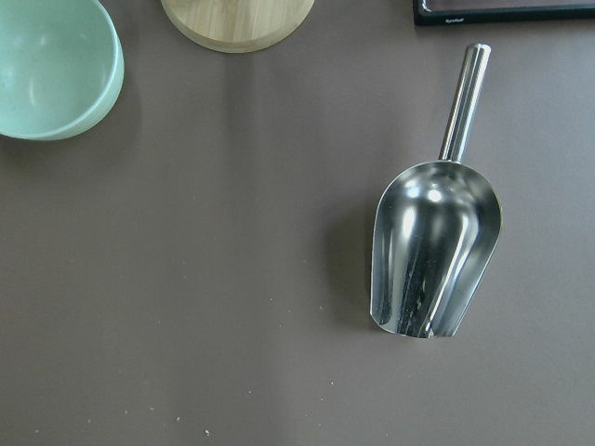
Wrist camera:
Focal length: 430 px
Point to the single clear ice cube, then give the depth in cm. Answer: not in view
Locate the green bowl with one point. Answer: (46, 64)
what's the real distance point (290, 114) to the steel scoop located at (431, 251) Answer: 17.2 cm
